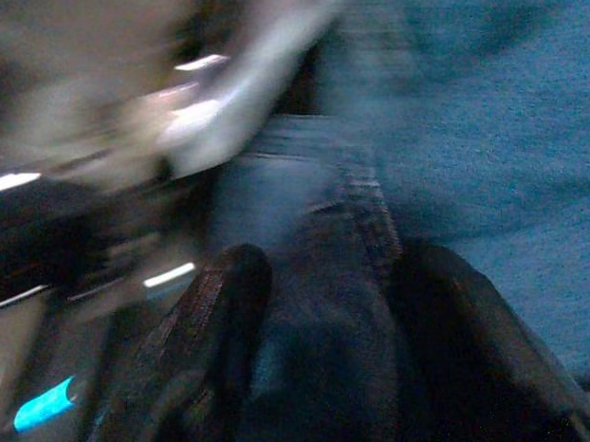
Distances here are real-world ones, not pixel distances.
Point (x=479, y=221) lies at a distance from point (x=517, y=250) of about 1.2cm.
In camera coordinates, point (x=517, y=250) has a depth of 9.9cm.
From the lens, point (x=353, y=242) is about 11.0cm away.
